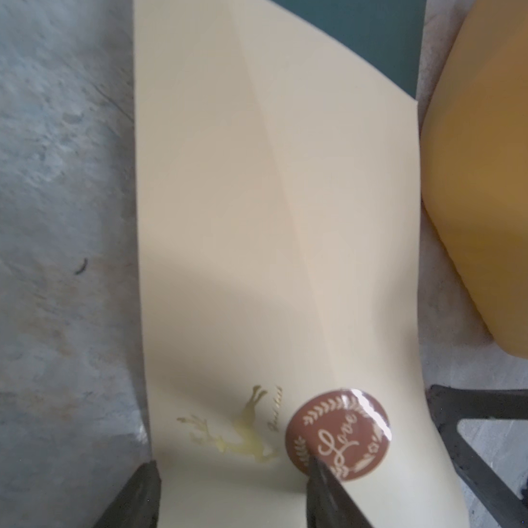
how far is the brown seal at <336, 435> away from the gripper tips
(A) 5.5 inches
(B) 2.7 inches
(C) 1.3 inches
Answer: C
